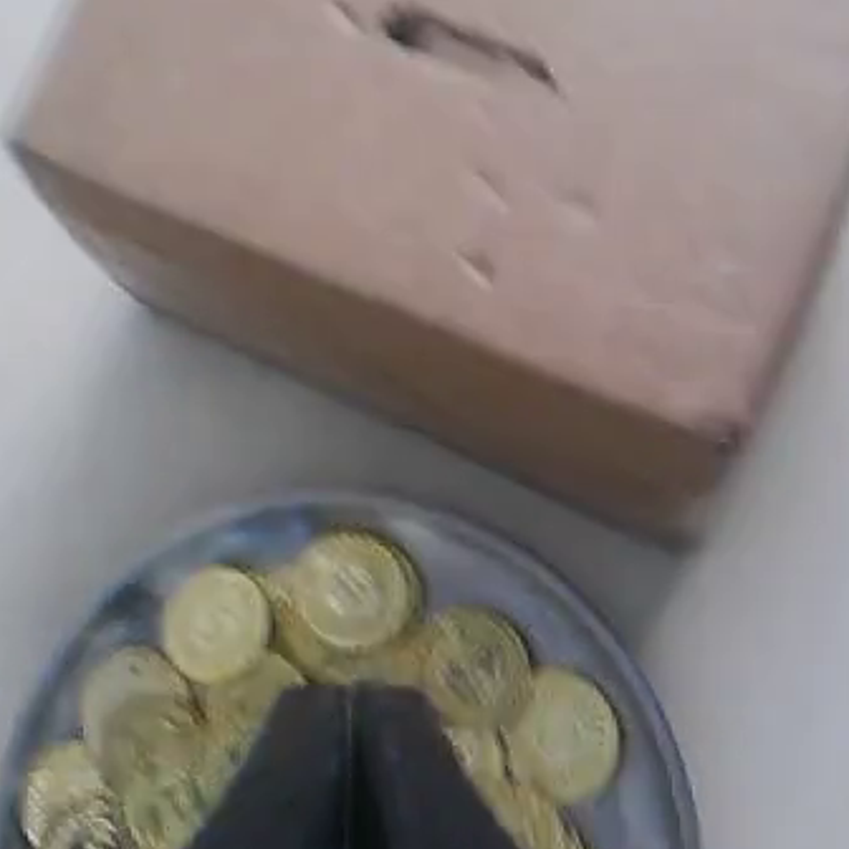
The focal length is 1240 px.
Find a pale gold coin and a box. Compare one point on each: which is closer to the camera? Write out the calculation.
Pale gold coin: at (218, 617), depth ≈ 38.0 cm
Box: at (499, 162), depth ≈ 29.5 cm
Compare the depths: 29.5 < 38.0
Answer: box
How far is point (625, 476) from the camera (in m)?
0.31
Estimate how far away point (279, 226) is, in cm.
30.2
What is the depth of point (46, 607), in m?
0.41
